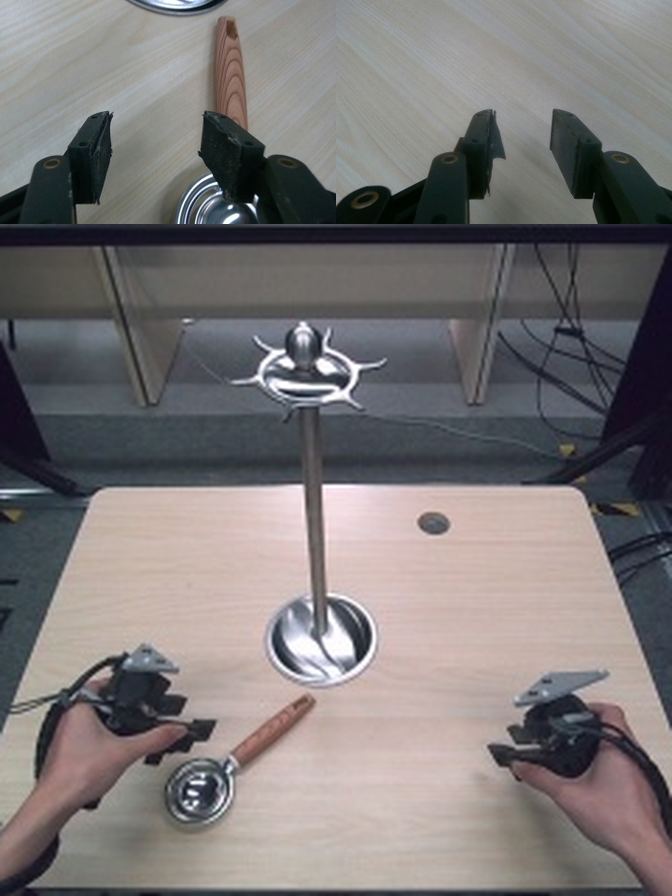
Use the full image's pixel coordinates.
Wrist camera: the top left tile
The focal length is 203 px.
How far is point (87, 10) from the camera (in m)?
0.17
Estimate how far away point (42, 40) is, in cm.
15.4
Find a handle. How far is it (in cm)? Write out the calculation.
Location: (232, 70)
Endpoints: (215, 74), (242, 72)
Size in pixels = sqrt((242 - 215)^2 + (74 - 72)^2) = 27 px
True size: about 2.0 cm
Depth = focal length * true size / size in pixels = 203 * 2.0 / 27 = 15.0 cm
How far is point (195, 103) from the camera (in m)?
0.15
